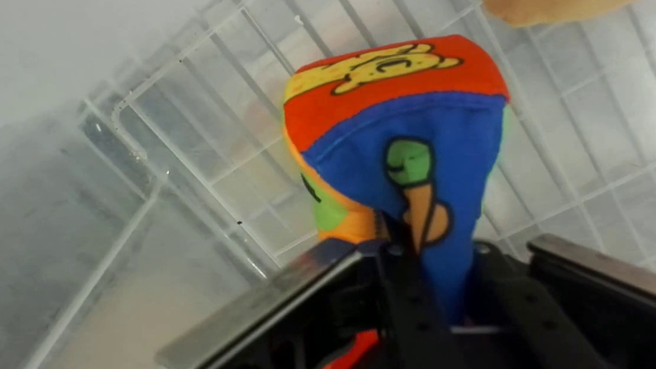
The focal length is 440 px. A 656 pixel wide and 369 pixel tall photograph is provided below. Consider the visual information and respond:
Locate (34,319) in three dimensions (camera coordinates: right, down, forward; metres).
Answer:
(-0.113, 0.052, 0.172)

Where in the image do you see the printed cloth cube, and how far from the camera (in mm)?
(408, 131), 124 mm

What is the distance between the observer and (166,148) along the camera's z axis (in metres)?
0.237

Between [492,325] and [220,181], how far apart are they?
0.573 feet

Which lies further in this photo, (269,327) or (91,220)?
(91,220)

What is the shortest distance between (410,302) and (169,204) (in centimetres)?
18.6

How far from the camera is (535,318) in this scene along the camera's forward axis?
0.300 ft

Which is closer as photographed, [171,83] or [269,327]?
[269,327]

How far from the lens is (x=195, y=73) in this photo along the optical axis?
0.712 feet

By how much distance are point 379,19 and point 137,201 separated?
160 mm

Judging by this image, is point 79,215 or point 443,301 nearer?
point 443,301

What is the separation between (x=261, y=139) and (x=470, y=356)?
172 millimetres

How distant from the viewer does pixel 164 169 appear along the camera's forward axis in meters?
0.243

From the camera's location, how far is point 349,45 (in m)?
0.202

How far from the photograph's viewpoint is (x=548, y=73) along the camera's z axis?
7.71 inches

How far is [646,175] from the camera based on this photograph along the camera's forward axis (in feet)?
0.694

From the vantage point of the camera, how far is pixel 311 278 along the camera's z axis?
0.370 feet

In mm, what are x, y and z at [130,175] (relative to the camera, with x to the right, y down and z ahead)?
(-109, -5, 245)
